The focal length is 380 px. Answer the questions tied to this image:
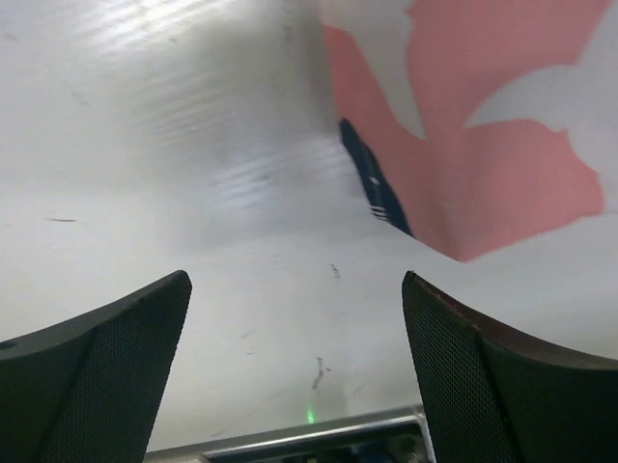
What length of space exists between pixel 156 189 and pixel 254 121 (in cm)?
6.0

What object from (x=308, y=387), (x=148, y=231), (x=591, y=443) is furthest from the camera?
(x=308, y=387)

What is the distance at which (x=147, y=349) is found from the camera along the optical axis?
0.358ft

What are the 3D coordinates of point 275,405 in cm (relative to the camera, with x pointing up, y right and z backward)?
(-13.7, -2.7, -30.4)

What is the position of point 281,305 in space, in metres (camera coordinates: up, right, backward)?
(-0.043, -0.017, -0.234)

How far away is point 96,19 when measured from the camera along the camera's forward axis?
0.457ft

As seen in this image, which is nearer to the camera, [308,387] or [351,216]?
[351,216]

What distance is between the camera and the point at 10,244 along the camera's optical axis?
0.655 feet

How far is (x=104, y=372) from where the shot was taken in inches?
3.43

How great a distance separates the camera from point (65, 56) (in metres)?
0.15

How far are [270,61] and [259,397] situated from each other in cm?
24.6

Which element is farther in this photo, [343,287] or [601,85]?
[343,287]

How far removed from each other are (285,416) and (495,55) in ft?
0.96

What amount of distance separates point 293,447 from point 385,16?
341 mm

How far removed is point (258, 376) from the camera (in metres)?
0.28

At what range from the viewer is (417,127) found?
0.17 m

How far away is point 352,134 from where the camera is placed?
0.555 feet
